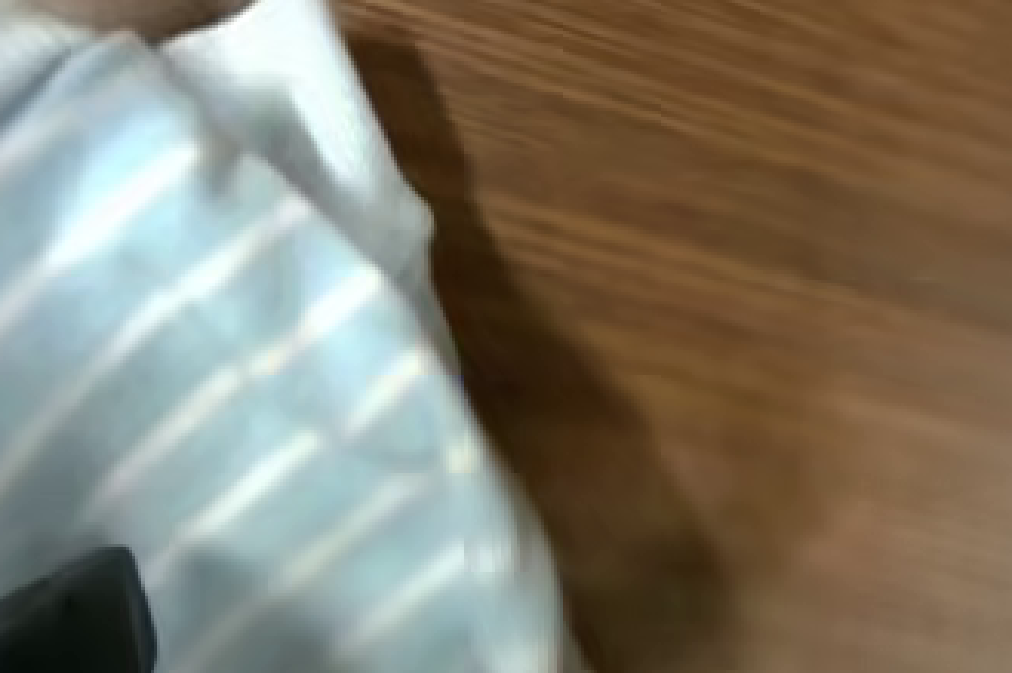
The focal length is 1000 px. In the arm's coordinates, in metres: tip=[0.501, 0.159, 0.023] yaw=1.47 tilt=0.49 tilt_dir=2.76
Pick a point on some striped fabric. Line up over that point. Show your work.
Striped fabric: at (50, 364)
Going straight down, the gripper lands at: (616, 526)
Offset right in the picture ≈ -0.062 m
Offset up in the picture ≈ 0.021 m
Picture right, in the arm's axes = (cos(yaw), sin(yaw)) = (cos(1.47), sin(1.47)) = (0.101, 0.995)
Picture up, in the arm's axes = (-sin(yaw), cos(yaw)) = (-0.995, 0.101)
Move = offset right * picture right + offset up * picture up = -0.062 * (0.101, 0.995) + 0.021 * (-0.995, 0.101) = (-0.027, -0.060) m
New position = tip + move = (0.501, 0.159) + (-0.027, -0.060) = (0.474, 0.099) m
Length of the move = sqrt((-0.027)^2 + (-0.060)^2) = 0.066 m
Lined up before moving (within 0.02 m)? 0.066 >= 0.02, so no
